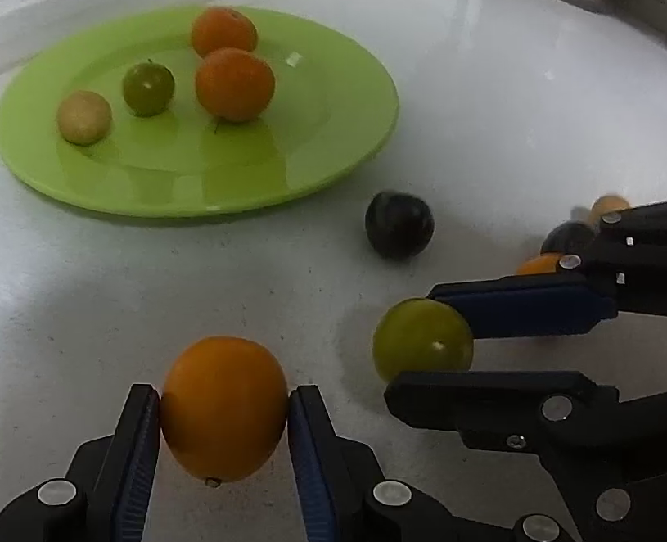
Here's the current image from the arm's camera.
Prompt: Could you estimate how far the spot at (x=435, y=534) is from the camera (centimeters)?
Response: Roughly 7.0 cm.

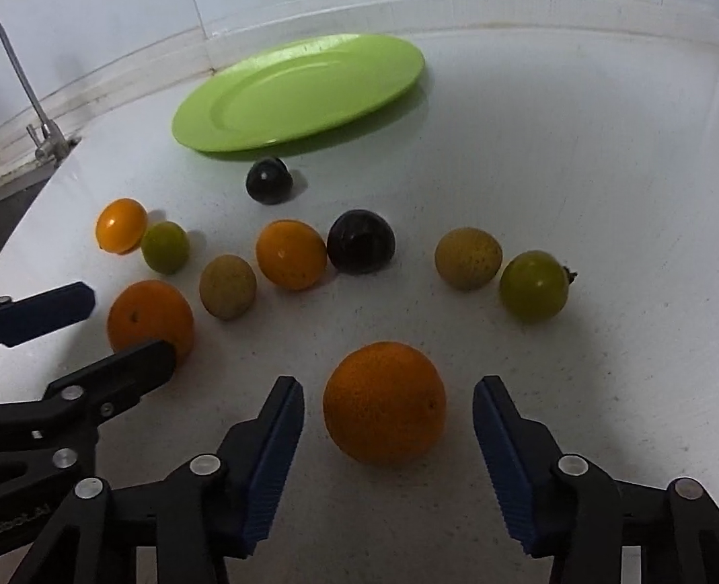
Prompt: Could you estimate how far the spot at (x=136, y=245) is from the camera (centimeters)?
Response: Roughly 24.0 cm.

